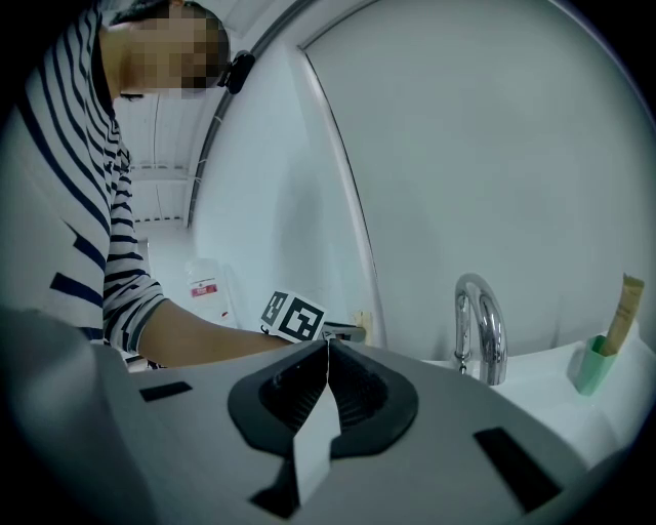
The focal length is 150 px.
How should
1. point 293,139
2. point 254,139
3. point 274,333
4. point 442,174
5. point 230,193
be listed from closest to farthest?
1. point 274,333
2. point 442,174
3. point 293,139
4. point 254,139
5. point 230,193

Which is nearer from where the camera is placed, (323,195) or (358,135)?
(323,195)

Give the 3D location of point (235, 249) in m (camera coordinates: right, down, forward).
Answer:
(-0.556, -0.072, 0.843)

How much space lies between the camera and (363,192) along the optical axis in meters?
0.475

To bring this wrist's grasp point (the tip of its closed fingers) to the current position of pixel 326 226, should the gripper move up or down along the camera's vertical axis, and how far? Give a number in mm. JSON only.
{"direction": "up", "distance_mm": 144}

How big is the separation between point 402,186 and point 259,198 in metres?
0.539

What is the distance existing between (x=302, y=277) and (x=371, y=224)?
27.4 cm

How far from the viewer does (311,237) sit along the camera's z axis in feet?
1.410

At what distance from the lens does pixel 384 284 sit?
46.7 cm

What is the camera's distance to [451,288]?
0.346 meters

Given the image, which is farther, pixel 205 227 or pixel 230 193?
pixel 205 227

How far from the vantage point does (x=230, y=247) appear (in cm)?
91.2

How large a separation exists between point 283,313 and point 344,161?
0.536 m

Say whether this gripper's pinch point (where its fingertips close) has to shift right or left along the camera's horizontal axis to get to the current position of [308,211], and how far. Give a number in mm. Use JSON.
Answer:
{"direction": "left", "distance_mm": 51}

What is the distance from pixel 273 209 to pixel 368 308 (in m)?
0.482

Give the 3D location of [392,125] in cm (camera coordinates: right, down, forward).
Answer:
(20.0, -42.8, 37.4)

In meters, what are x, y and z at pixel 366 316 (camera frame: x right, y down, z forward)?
(0.082, 0.118, 0.319)

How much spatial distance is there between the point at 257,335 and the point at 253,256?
22.25 inches

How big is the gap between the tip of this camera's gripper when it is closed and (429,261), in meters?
0.395

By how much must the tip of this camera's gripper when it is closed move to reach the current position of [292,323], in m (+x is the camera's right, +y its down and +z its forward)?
(-0.043, 0.033, 0.097)

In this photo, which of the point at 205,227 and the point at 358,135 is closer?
the point at 358,135

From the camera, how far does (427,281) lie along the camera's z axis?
0.385m

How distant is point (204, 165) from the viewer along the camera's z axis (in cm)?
148.8

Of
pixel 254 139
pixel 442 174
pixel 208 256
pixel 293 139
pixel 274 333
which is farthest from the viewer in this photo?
pixel 208 256

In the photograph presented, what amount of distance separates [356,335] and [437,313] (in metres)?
0.273

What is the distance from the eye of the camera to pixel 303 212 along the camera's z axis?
1.432ft

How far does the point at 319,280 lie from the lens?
433 millimetres
